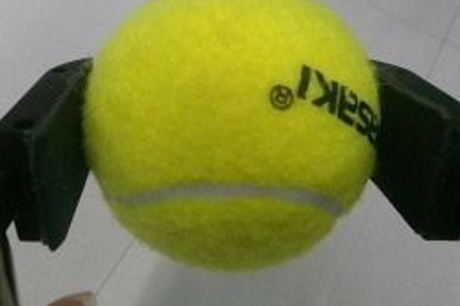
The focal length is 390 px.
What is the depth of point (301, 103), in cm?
7.7
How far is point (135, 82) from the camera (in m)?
0.082
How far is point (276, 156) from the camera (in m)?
0.076
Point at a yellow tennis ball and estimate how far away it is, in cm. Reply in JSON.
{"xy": [232, 114], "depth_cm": 7.6}
